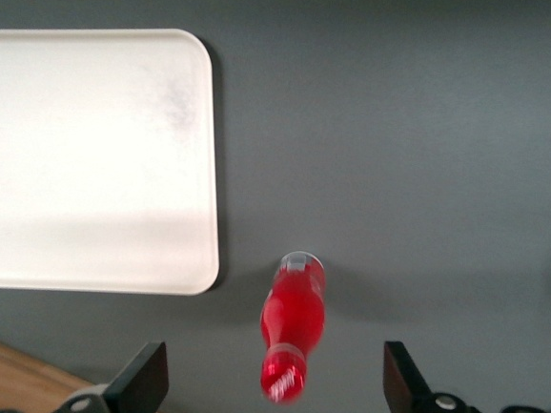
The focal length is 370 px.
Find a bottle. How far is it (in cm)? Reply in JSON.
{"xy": [293, 310], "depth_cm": 27.5}
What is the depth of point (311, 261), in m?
0.38
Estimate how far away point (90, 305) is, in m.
0.42
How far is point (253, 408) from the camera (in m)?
0.44
